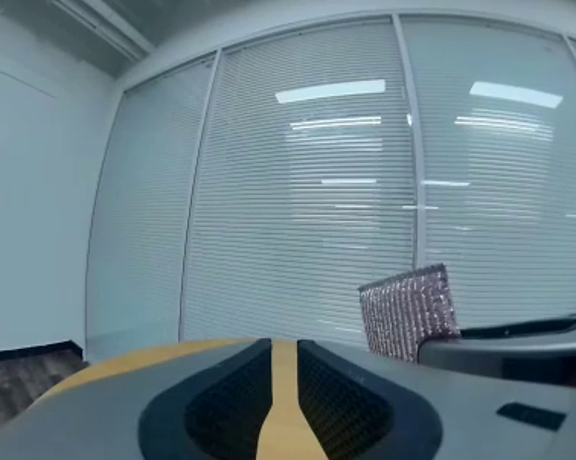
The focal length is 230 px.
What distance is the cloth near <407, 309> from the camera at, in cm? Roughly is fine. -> Maybe 12 cm.
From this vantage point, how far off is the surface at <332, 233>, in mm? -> Looks like 898 mm.
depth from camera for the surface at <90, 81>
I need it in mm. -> 1406 mm or so.
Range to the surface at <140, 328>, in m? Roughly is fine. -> Close to 1.17 m.
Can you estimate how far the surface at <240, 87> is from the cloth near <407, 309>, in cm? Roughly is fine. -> approx 137 cm
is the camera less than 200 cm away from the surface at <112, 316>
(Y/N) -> Y
